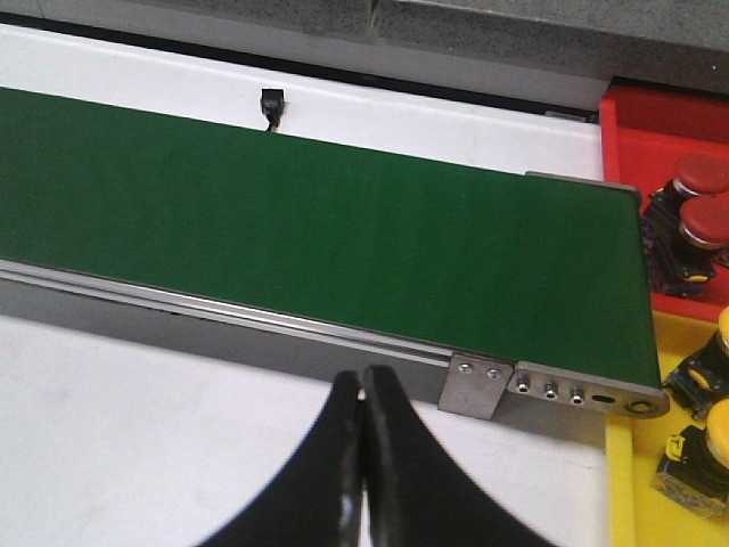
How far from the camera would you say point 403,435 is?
8.5 centimetres

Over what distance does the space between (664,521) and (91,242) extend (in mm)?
367

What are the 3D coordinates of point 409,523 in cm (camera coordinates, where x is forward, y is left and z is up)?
(6.4, -0.5, -3.0)

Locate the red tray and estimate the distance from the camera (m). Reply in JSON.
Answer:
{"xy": [666, 114], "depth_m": 0.512}

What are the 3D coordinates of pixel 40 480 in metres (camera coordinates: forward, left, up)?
(0.323, 0.183, -0.126)

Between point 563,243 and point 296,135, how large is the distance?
27.1cm

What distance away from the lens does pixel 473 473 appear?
0.33 m

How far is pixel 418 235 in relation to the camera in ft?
1.16

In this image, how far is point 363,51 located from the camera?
548 millimetres

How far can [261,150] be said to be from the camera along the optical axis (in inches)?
15.57

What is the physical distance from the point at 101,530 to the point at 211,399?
0.09m

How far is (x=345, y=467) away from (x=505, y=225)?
0.30 meters

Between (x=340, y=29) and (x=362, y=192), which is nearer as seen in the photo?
(x=362, y=192)

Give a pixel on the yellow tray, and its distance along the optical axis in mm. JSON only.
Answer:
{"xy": [638, 501], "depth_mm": 321}

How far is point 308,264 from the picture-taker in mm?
336

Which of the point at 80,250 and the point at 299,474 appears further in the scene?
the point at 80,250

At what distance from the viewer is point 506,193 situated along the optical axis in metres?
0.38

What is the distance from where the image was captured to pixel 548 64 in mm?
499

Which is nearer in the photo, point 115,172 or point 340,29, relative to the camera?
point 115,172
